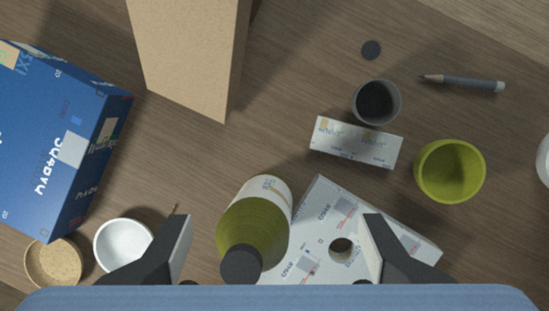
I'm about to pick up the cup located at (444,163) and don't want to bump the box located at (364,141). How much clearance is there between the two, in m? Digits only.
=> 0.02
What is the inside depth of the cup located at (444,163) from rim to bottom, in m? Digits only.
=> 0.04
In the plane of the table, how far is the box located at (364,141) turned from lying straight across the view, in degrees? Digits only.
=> 14
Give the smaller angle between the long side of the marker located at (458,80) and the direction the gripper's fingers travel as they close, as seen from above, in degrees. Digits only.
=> 8
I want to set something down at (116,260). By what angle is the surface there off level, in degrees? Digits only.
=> 46
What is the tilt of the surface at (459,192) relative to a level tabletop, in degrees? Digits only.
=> 83
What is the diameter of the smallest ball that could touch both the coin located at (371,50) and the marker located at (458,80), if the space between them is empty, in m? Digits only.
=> 0.05
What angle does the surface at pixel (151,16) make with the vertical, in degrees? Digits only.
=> 36
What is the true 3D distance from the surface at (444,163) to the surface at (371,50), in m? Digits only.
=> 0.16
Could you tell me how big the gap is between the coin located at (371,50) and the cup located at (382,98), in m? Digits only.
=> 0.03
